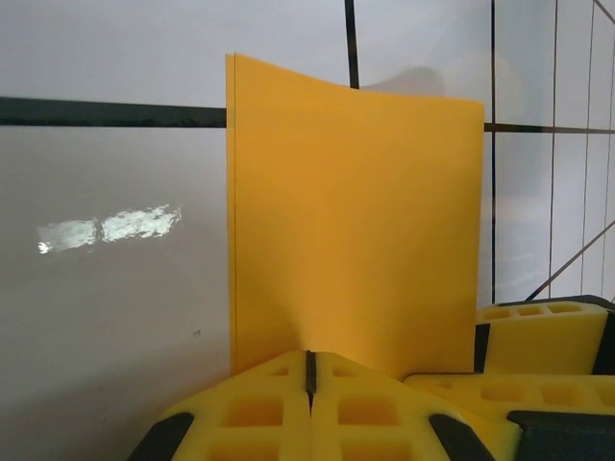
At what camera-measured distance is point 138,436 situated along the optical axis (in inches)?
2.74

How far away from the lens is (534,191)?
221mm

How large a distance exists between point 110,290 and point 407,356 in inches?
3.78

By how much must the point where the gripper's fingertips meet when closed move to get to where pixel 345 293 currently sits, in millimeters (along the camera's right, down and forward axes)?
(10, -17, 13)

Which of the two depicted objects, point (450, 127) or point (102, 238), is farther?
point (450, 127)

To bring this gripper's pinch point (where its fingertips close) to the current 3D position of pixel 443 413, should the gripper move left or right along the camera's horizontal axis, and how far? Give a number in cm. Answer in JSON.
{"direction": "right", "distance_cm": 2.2}

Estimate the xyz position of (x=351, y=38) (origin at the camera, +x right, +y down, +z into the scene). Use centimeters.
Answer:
(1.2, -5.3, 10.3)

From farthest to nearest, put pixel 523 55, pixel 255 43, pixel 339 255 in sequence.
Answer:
pixel 523 55, pixel 339 255, pixel 255 43

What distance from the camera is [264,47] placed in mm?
83

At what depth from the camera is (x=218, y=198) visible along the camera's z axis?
0.08 metres

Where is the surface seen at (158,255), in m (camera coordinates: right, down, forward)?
(-0.027, 0.004, 0.070)

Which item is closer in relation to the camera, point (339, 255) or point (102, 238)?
point (102, 238)

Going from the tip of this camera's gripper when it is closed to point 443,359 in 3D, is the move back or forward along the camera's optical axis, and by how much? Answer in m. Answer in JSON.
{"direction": "forward", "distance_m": 0.038}

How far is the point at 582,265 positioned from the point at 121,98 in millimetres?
383

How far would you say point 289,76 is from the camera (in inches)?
3.48

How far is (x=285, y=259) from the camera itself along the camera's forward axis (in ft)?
0.30

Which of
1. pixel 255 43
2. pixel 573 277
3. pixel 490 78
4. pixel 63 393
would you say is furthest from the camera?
pixel 573 277

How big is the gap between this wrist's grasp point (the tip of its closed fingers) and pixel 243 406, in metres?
0.03

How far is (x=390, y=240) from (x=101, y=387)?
83 mm

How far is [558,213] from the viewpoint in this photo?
0.26 m

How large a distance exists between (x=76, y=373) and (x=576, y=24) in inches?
13.49

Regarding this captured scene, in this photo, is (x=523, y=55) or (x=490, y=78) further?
(x=523, y=55)

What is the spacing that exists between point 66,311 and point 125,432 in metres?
0.03

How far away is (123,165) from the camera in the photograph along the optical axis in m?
0.07

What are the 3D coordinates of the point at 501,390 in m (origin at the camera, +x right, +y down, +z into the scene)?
(0.052, 0.042, 0.100)

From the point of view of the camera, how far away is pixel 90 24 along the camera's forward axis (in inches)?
2.36

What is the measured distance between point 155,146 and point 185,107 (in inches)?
0.40
